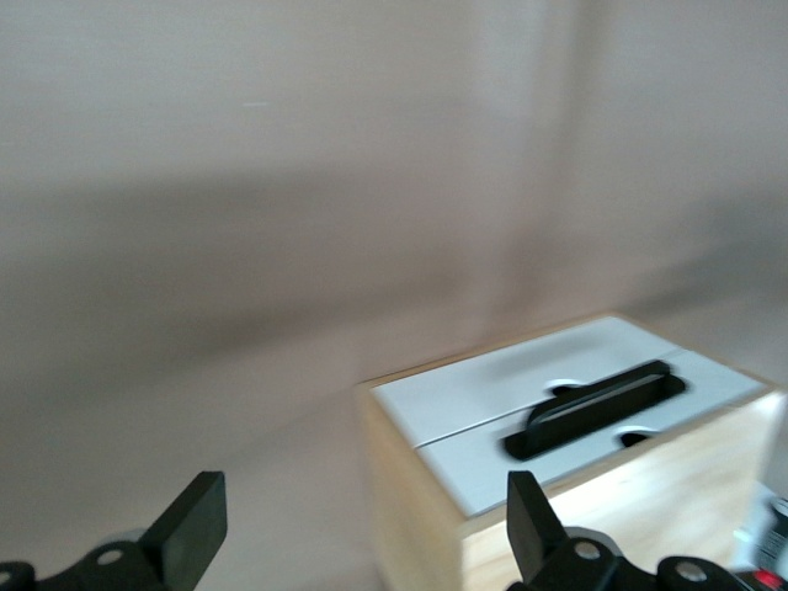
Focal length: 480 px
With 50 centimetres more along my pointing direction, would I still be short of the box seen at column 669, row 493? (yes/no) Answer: no
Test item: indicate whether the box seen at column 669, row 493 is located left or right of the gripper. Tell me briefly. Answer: Right, no doubt.
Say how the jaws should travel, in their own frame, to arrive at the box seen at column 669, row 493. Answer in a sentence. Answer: It's 23.8 centimetres to the right, 12.0 centimetres down and 22.5 centimetres forward in the gripper's frame.
